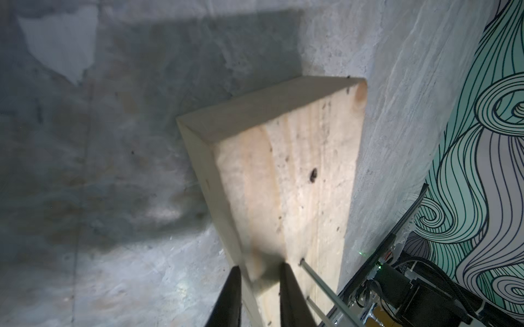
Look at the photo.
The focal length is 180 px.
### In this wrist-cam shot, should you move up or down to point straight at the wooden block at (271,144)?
up

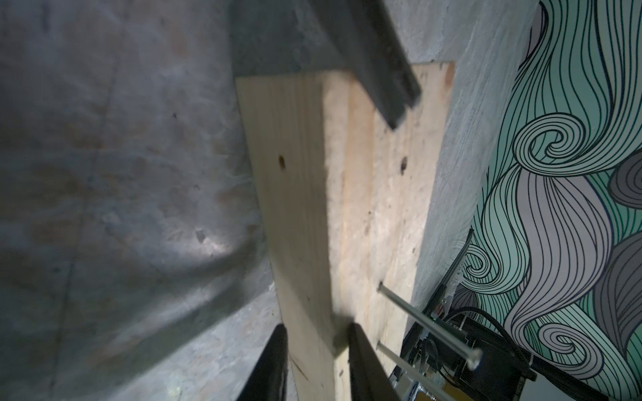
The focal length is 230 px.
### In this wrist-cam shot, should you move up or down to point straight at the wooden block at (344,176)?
up

